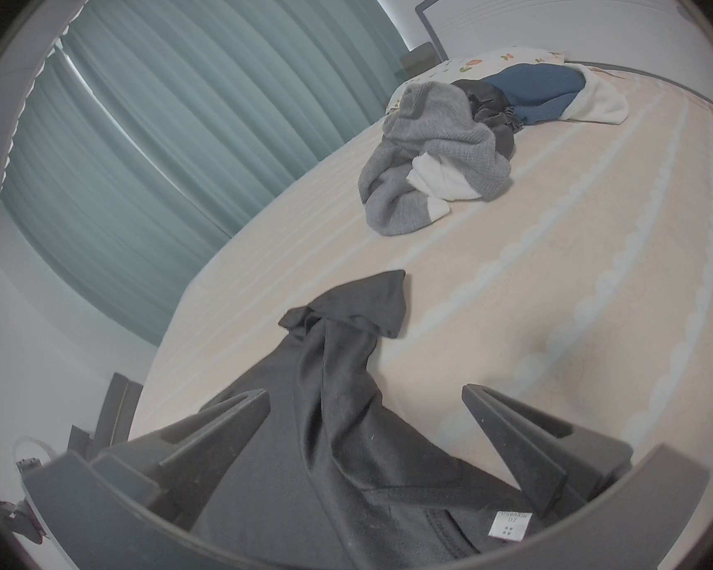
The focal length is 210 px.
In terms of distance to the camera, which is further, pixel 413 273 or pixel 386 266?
pixel 386 266

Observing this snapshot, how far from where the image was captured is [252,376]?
0.24 metres

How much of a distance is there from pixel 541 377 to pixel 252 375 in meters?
0.28

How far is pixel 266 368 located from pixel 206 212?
1441mm

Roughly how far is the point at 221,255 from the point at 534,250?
3.831 ft

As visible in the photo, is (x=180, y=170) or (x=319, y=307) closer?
(x=319, y=307)

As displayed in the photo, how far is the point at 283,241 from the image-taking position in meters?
0.48

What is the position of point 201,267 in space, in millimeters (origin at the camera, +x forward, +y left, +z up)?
(1412, 1178, 134)

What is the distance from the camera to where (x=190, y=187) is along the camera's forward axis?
1.08m

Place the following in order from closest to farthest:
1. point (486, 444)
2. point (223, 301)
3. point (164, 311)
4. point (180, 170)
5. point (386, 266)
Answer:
1. point (486, 444)
2. point (386, 266)
3. point (223, 301)
4. point (180, 170)
5. point (164, 311)

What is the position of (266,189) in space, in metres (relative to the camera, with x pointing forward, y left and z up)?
(1.243, 0.575, 0.611)

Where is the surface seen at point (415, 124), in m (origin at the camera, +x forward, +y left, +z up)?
(0.237, -0.078, 0.213)

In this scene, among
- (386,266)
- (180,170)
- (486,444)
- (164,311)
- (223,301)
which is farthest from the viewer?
(164,311)

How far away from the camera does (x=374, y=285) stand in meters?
0.19

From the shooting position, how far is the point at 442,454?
0.10m

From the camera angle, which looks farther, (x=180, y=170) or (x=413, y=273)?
(x=180, y=170)

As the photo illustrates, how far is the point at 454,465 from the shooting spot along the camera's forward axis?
0.09 metres

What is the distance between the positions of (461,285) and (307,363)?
0.475 feet

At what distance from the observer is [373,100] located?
1.09 m

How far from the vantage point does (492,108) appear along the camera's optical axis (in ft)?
0.76

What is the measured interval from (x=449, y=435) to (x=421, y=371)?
0.05 meters

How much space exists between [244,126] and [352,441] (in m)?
1.48

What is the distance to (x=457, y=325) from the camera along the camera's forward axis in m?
0.15
